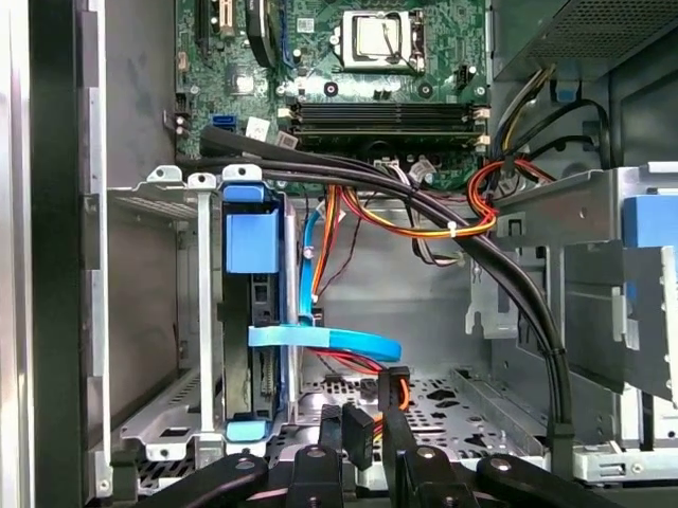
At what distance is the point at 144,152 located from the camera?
0.867ft

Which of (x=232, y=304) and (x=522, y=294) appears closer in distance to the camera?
(x=232, y=304)

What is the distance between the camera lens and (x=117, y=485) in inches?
6.75

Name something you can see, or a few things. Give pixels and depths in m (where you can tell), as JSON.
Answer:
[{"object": "light-blue data cable", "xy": [329, 341]}, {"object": "black power connector", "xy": [359, 432], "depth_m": 0.167}, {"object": "disk", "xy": [256, 319], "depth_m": 0.189}]

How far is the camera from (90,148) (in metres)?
0.172

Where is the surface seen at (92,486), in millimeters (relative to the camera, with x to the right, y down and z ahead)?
(-102, 94, 171)

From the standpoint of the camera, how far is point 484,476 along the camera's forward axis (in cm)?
10.0

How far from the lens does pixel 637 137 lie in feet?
1.026

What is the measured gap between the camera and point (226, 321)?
18.7cm

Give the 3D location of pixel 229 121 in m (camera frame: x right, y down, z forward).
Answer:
(-0.083, -0.105, 0.317)

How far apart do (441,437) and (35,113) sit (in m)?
0.241

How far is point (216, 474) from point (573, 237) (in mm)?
207

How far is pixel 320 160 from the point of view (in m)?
0.259

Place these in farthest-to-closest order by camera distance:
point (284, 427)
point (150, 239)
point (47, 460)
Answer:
point (150, 239)
point (284, 427)
point (47, 460)

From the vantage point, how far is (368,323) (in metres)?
0.343

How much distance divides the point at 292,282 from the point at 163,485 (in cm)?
10.0

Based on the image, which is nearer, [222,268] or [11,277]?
[222,268]

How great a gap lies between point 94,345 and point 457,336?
266mm
